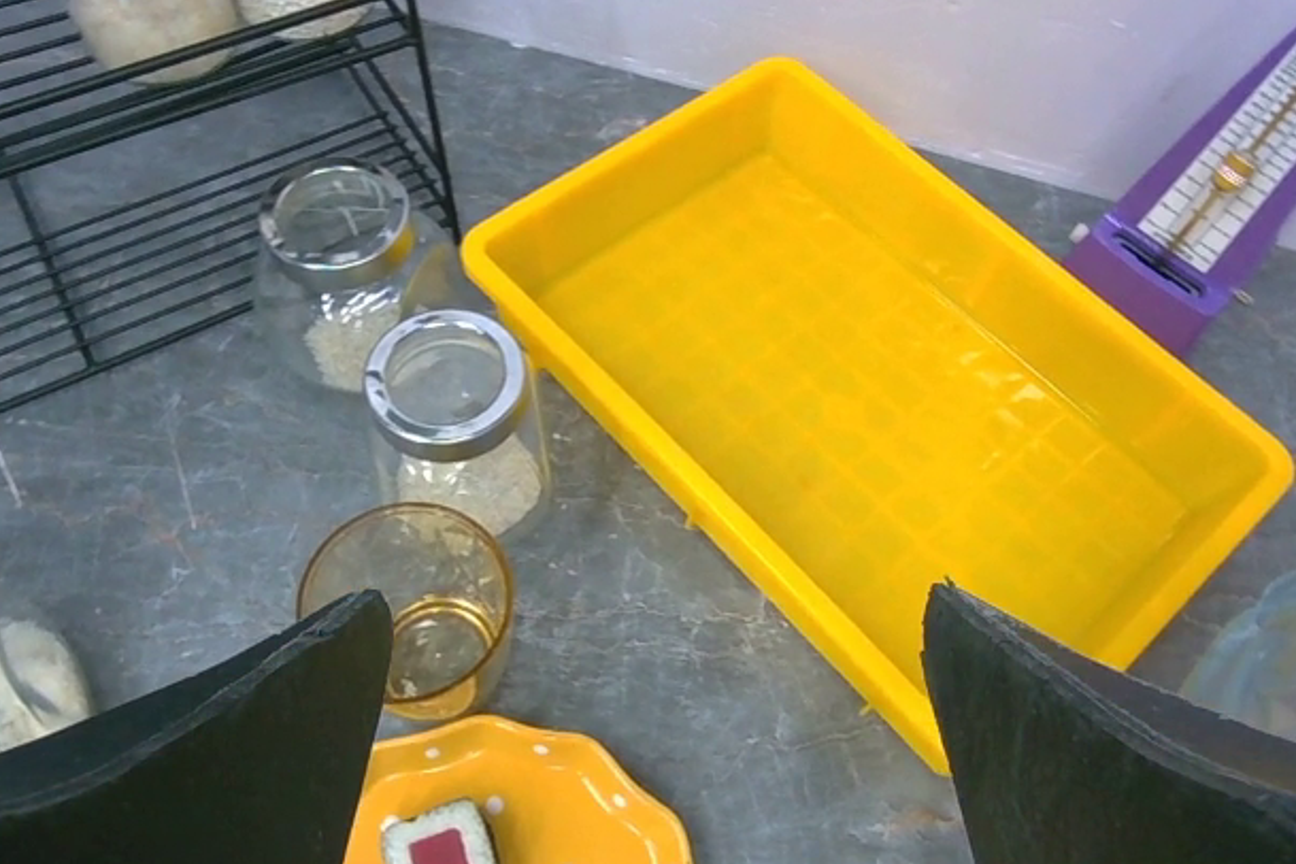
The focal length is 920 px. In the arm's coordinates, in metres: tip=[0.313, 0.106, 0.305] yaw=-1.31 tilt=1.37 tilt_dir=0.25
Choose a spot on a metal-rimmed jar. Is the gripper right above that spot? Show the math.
Metal-rimmed jar: at (450, 377)
Where the gripper would land: (616, 844)
Error right in the image ~ -0.076 m
Error up in the image ~ 0.173 m
Image right, in the arm's axes = (cos(yaw), sin(yaw)) = (cos(-1.31), sin(-1.31)) = (0.258, -0.966)
Image up, in the arm's axes = (-sin(yaw), cos(yaw)) = (0.966, 0.258)
Move = error right * image right + error up * image up = -0.076 * (0.258, -0.966) + 0.173 * (0.966, 0.258) = (0.148, 0.118) m
New position = tip + move = (0.313, 0.106) + (0.148, 0.118) = (0.461, 0.224) m
Length of the move = sqrt(0.148**2 + 0.118**2) = 0.189 m
Lined up (within 0.02 m)? 0.189 >= 0.02, so no
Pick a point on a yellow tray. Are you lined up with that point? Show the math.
Yellow tray: at (914, 424)
Where the gripper would land: (616, 844)
Error right in the image ~ 0.162 m
Error up in the image ~ 0.223 m
Image right, in the arm's axes = (cos(yaw), sin(yaw)) = (cos(-1.31), sin(-1.31)) = (0.258, -0.966)
Image up, in the arm's axes = (-sin(yaw), cos(yaw)) = (0.966, 0.258)
Move = error right * image right + error up * image up = 0.162 * (0.258, -0.966) + 0.223 * (0.966, 0.258) = (0.257, -0.099) m
New position = tip + move = (0.313, 0.106) + (0.257, -0.099) = (0.570, 0.007) m
Length of the move = sqrt(0.257**2 + (-0.099)**2) = 0.275 m
Lined up (within 0.02 m)? 0.275 >= 0.02, so no
